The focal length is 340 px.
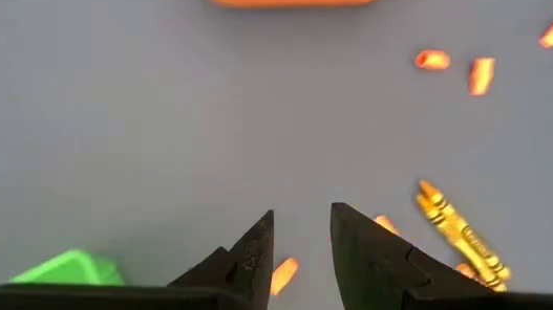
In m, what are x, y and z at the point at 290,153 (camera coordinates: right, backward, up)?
(0.009, -0.235, 0.001)

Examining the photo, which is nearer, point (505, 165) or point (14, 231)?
point (14, 231)

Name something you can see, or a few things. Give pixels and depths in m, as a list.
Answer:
- yellow crayon (461, 226): 0.244 m

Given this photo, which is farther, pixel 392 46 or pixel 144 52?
pixel 392 46

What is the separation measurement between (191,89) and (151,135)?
0.134 feet

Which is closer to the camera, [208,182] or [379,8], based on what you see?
[208,182]

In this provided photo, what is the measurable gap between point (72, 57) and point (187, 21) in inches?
3.13

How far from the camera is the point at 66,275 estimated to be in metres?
0.177

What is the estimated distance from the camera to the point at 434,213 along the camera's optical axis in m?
0.242

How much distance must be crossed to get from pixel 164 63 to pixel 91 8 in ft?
0.199

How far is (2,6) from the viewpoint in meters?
0.216

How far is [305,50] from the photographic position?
0.241 m

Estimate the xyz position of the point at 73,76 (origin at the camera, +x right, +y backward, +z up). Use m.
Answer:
(-0.134, -0.219, 0.052)

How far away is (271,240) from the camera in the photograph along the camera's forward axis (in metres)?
0.087

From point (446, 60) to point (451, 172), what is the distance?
0.083 metres

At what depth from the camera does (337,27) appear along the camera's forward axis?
0.246m

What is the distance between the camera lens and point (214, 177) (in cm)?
22.7

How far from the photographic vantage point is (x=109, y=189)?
0.715 feet
